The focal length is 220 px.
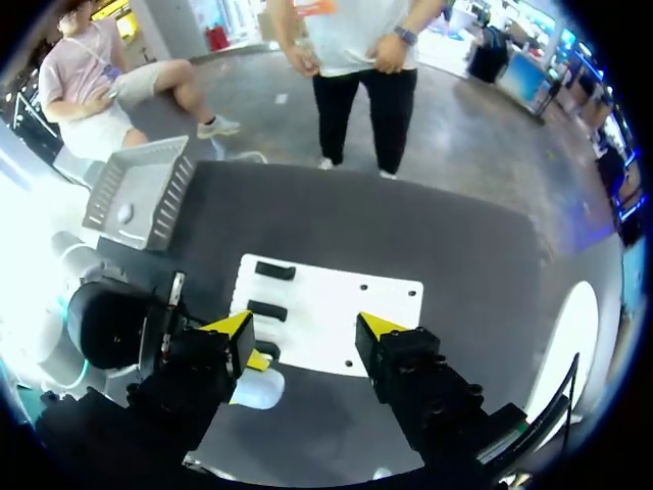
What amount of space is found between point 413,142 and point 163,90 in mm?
1476

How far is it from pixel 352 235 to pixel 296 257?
9.7cm

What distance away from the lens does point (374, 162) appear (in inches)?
48.18

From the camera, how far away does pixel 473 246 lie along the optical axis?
0.323 metres

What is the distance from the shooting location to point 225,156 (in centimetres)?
132.7

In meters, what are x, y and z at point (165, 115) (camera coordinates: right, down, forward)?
(-0.711, -0.589, 0.732)

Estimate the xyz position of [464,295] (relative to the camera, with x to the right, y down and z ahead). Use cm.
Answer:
(26.2, 10.0, 29.9)

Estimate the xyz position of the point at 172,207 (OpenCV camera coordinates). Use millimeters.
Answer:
(-278, -61, 360)

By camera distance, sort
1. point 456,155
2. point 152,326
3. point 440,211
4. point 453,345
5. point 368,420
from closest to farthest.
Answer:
1. point 152,326
2. point 368,420
3. point 453,345
4. point 440,211
5. point 456,155

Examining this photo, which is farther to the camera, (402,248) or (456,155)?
(456,155)

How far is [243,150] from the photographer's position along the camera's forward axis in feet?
4.375

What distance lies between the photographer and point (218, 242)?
1.169 ft

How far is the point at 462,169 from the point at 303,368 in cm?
149.4

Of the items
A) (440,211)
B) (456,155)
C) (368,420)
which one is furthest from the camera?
(456,155)

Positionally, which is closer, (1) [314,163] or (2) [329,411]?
(2) [329,411]

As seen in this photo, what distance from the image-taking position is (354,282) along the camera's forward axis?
319 mm

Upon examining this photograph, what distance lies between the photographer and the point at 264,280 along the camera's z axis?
329 millimetres

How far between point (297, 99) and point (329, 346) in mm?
1745

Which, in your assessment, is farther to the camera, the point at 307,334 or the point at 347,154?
the point at 347,154

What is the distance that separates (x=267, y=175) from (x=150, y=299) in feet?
1.012

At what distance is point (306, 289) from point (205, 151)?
4.057 ft

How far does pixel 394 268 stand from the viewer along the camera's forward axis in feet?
1.068

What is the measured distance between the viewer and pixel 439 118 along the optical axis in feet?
4.272
